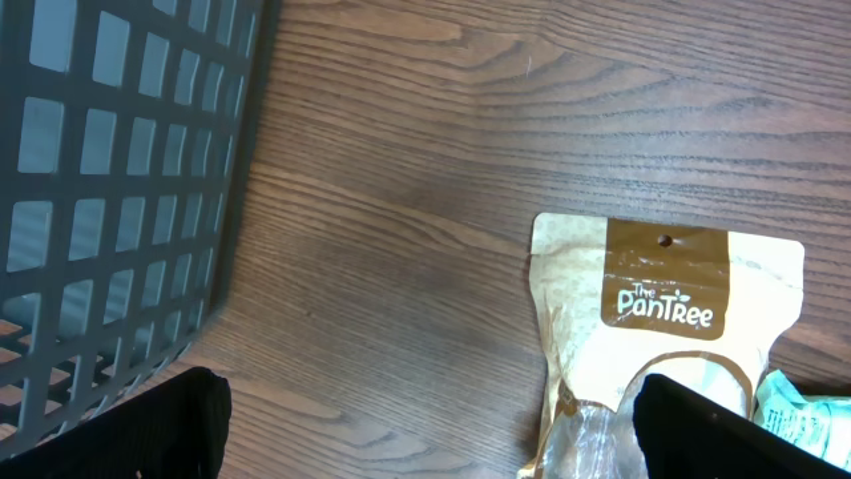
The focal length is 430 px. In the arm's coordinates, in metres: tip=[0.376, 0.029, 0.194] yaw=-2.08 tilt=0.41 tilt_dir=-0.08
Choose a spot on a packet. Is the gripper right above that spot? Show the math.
Packet: at (669, 300)
Going straight down, the gripper lands at: (479, 266)
Gap right in the picture ~ 0.110 m
Gap up in the picture ~ -0.012 m
Picture right, in the arm's axes = (cos(yaw), sin(yaw)) = (cos(-2.08), sin(-2.08)) = (-0.487, -0.873)
Picture up, in the arm's axes = (-sin(yaw), cos(yaw)) = (0.873, -0.487)
Move = gap right * picture right + gap up * picture up = 0.110 * (-0.487, -0.873) + (-0.012) * (0.873, -0.487) = (-0.064, -0.090) m
Target = tip + move = (0.376, 0.029) + (-0.064, -0.090) = (0.312, -0.061) m
Length of the move = sqrt((-0.064)**2 + (-0.090)**2) = 0.110 m
Lined up (within 0.02 m)? 0.110 >= 0.02, so no
